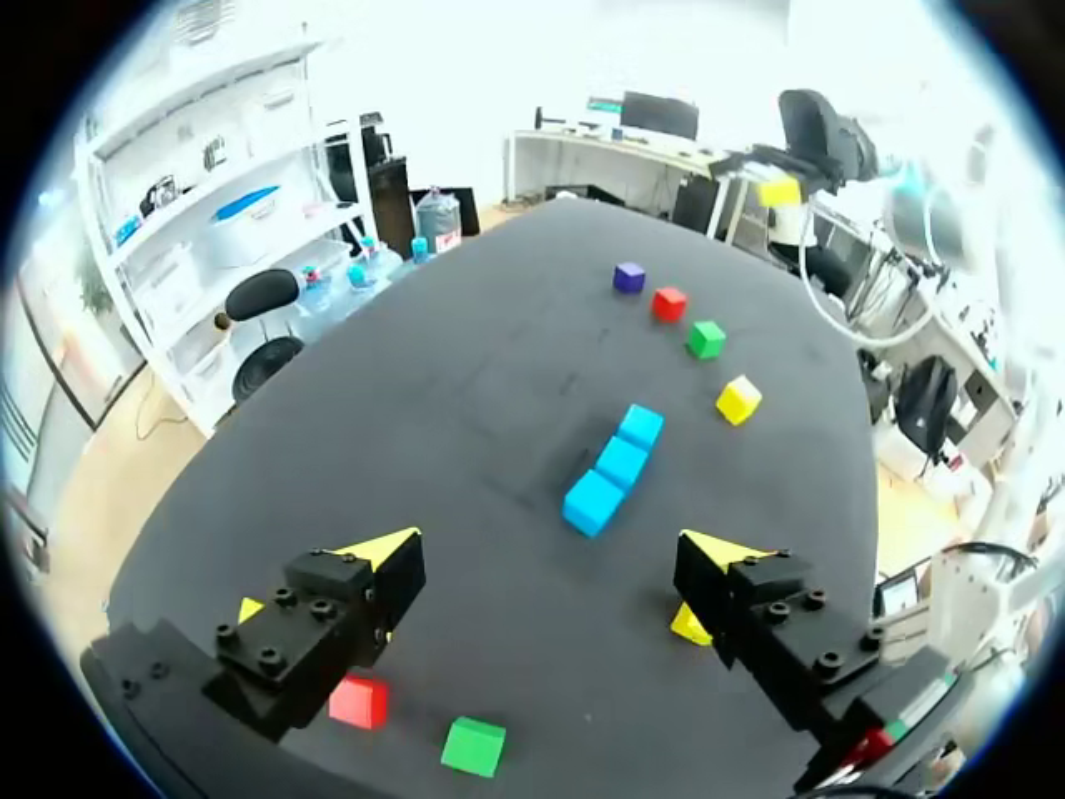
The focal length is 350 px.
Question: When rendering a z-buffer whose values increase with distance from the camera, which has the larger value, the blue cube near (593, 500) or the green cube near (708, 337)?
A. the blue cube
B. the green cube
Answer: B.

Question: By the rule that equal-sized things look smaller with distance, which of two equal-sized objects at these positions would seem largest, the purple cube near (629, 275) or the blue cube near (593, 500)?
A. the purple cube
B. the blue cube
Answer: B.

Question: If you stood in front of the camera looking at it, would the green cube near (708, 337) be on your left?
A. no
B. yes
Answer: B.

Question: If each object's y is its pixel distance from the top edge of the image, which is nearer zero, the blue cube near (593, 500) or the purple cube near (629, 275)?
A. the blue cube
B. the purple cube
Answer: B.

